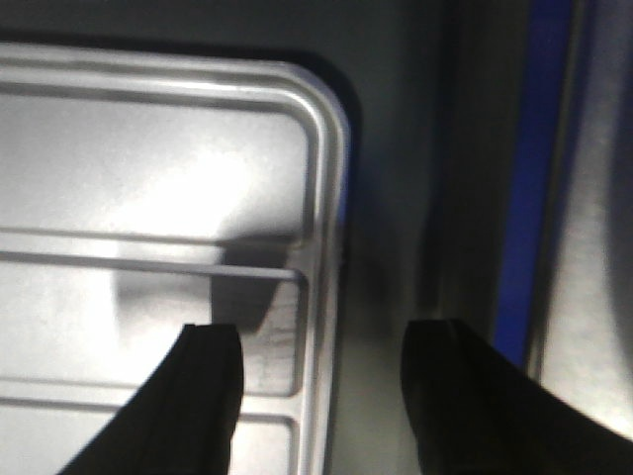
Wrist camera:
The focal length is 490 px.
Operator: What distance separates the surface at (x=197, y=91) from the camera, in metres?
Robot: 0.120 m
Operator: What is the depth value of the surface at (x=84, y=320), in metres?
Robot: 0.135 m
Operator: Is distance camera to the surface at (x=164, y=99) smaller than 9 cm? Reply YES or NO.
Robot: NO
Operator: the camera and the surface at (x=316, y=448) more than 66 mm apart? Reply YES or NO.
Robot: YES
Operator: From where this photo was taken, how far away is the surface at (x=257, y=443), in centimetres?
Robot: 14.1 cm
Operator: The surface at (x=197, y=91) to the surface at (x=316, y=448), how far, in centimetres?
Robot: 10.4 cm
